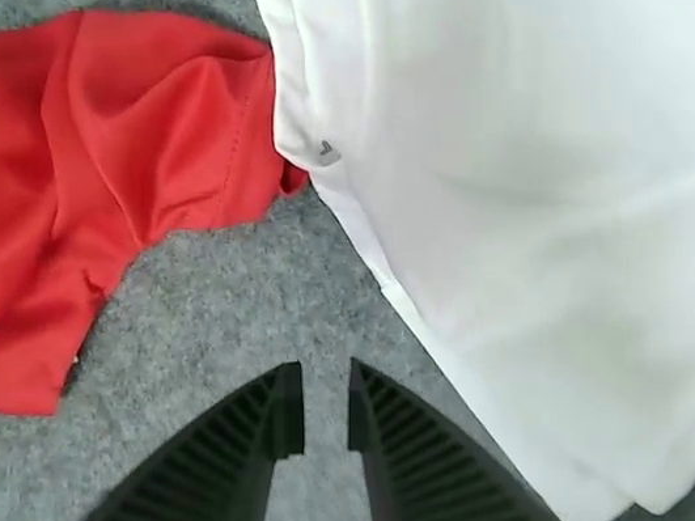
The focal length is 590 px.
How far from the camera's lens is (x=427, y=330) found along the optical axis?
20.4cm

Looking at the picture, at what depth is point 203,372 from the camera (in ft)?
0.71

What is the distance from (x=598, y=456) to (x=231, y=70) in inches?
6.78

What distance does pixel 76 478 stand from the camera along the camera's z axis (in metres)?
0.22

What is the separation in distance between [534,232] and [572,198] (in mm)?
16

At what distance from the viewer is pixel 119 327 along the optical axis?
8.63 inches

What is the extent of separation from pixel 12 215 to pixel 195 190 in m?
0.05

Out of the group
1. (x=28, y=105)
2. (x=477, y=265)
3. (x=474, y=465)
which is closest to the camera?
(x=474, y=465)

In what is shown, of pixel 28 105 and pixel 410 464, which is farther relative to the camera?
pixel 28 105

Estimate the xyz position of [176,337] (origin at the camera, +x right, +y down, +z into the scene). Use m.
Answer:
(-0.063, 0.028, 0.217)

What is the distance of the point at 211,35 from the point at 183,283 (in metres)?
0.09

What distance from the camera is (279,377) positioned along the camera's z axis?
12.3 centimetres

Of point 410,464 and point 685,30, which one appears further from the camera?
point 685,30

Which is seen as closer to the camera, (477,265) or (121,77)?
(121,77)

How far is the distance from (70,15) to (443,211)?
0.14 meters

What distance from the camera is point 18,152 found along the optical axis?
174 mm

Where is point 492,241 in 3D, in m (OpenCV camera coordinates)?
(0.049, -0.006, 0.199)

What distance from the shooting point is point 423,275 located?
20.3 cm

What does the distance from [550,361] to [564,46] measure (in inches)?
4.04

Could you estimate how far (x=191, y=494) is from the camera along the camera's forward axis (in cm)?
8.9

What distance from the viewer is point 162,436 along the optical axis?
0.22m

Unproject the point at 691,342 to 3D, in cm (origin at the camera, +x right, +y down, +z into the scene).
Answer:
(11.1, 2.6, 19.2)

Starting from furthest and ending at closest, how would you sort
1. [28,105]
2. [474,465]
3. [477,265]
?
[477,265] → [28,105] → [474,465]
